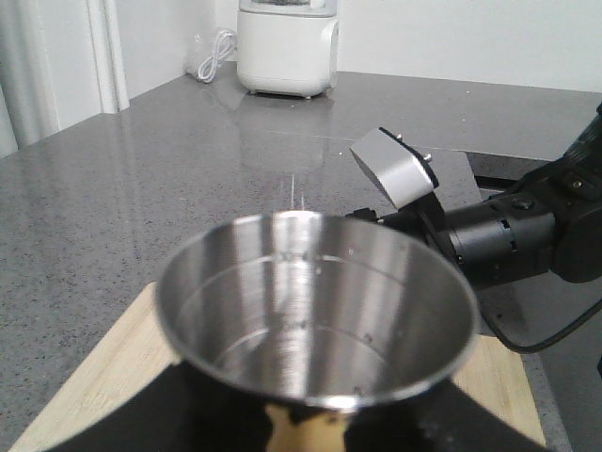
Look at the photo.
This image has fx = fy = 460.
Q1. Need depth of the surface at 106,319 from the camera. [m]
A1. ~0.356 m

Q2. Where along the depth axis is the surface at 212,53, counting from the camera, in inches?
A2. ~43.2 in

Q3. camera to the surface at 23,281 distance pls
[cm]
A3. ~39.3 cm

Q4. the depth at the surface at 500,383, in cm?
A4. ~29.4 cm

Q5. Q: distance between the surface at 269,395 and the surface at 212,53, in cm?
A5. ~112.1 cm

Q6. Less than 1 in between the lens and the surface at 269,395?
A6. no

